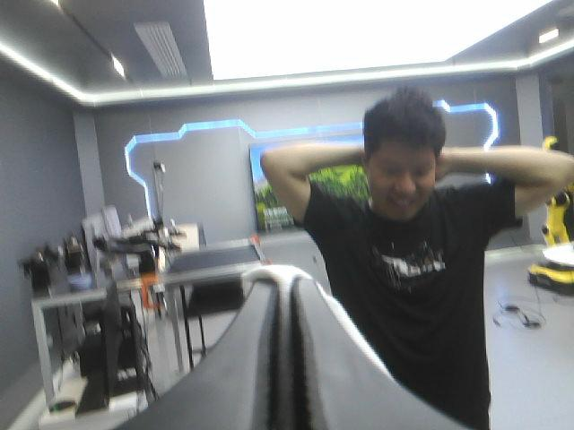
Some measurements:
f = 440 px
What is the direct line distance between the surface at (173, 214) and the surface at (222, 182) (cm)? 71.6 cm
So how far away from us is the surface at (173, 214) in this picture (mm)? 5387 mm
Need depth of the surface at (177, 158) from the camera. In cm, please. 534.7 cm
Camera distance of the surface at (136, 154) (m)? 5.330 m
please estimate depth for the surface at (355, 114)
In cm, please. 539.0 cm
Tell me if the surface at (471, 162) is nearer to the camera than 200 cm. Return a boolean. True
